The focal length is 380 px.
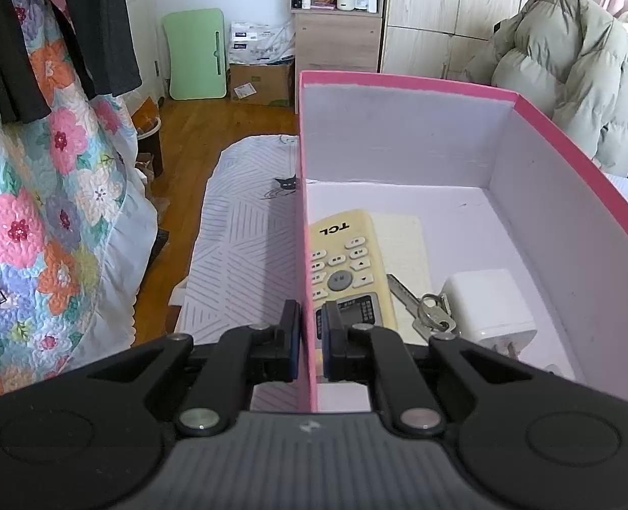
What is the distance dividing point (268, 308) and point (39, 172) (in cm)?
77.7

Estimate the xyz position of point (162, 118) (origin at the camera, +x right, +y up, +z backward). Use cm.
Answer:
(-91.2, 80.6, -202.8)

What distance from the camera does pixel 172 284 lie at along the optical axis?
3.821 feet

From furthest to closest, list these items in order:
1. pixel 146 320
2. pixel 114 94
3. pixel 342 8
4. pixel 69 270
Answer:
1. pixel 342 8
2. pixel 146 320
3. pixel 69 270
4. pixel 114 94

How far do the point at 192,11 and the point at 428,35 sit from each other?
1378 mm

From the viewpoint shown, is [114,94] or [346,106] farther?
[114,94]

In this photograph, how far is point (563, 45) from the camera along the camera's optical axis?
2.394ft

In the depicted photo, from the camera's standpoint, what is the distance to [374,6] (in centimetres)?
164.0

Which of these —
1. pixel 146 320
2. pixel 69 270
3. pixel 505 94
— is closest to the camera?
pixel 505 94

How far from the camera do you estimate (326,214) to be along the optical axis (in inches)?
12.69

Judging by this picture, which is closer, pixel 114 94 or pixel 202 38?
pixel 114 94

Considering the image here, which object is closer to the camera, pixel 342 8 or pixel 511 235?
pixel 511 235

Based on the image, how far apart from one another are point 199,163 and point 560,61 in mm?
1531

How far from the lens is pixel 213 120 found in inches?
78.43

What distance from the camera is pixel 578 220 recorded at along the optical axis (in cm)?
22.5

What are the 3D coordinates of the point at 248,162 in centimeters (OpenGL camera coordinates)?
(-6.6, 9.3, -36.9)

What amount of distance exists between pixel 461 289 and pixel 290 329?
0.532 feet

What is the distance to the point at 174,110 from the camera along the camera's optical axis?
2096mm

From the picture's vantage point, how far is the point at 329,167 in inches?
13.51

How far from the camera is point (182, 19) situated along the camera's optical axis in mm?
1854

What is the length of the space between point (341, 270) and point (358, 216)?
0.051 meters

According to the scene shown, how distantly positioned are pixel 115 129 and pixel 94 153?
154mm

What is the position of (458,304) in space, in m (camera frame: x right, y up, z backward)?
(0.091, -0.033, -0.227)
